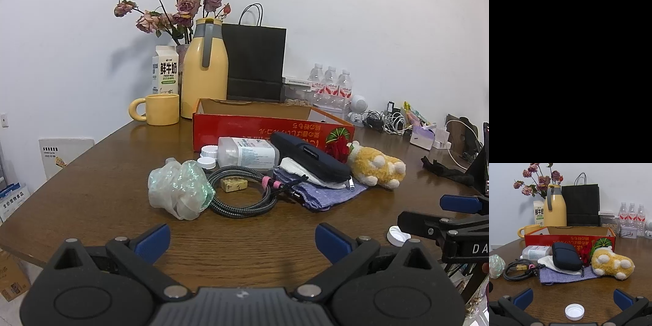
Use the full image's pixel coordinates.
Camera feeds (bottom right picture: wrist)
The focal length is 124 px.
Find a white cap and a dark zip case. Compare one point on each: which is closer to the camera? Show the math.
White cap: at (574, 312), depth ≈ 18.0 cm
Dark zip case: at (566, 256), depth ≈ 29.3 cm
Compare the depths: 18.0 < 29.3
Answer: white cap
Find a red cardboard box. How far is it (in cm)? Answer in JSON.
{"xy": [570, 240], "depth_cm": 40.5}
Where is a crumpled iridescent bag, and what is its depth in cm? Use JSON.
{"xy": [494, 266], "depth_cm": 27.1}
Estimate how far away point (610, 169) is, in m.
0.661
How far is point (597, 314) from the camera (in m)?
0.183
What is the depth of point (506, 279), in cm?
27.3
